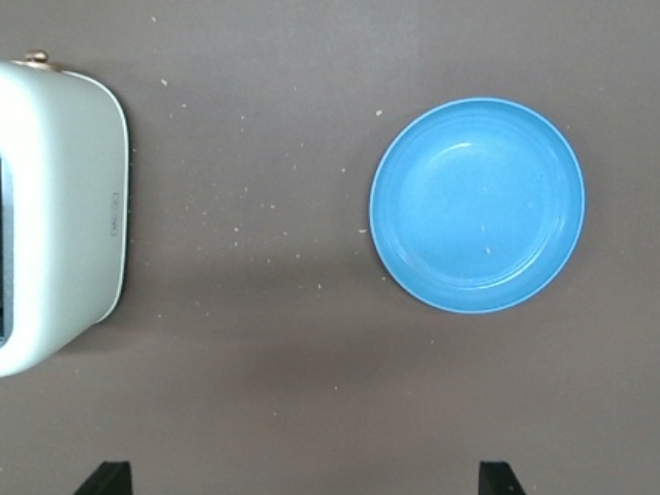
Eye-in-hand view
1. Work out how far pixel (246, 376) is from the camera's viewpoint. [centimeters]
Close to 58.7 cm.
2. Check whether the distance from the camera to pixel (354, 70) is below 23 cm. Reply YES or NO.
NO
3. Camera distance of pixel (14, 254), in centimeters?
Depth: 39.7 cm.
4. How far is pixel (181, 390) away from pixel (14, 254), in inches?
roughly 9.7 in
